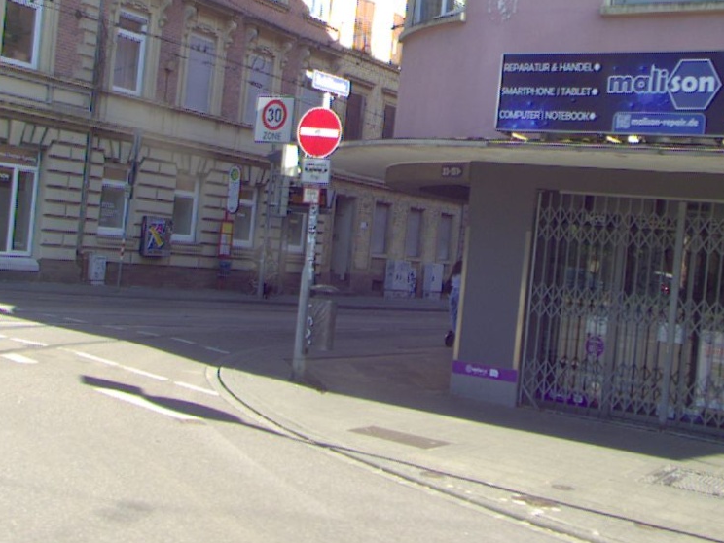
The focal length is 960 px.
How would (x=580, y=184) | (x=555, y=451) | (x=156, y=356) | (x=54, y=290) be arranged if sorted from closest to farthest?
(x=555, y=451) < (x=580, y=184) < (x=156, y=356) < (x=54, y=290)

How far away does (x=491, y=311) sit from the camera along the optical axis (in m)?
11.7

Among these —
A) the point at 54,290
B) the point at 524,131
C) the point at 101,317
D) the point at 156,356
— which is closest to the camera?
the point at 524,131

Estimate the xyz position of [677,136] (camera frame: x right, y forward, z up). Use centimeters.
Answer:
(306, 921, 126)

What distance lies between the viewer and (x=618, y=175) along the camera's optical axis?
10.8 metres

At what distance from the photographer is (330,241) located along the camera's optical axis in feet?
109

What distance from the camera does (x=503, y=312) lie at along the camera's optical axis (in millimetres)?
11591

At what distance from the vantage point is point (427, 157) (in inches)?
464

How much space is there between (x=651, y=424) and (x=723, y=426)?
911 mm

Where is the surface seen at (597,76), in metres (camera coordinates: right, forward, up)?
(2.39, 9.62, 1.90)

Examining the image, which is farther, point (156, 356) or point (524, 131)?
point (156, 356)

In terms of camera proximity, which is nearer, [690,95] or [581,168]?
[690,95]

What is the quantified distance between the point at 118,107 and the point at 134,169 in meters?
2.62

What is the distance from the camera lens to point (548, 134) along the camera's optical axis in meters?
9.97

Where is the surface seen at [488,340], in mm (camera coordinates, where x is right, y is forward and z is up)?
(1552, 11688, -801)

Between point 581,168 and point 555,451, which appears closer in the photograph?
point 555,451

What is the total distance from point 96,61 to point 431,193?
1302 centimetres

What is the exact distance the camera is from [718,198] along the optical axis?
1024cm

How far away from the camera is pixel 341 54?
32245 millimetres

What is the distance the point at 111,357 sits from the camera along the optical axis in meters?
11.7

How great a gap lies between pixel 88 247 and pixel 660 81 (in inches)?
730

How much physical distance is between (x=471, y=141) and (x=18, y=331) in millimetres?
6552

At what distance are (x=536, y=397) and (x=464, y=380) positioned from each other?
905 mm
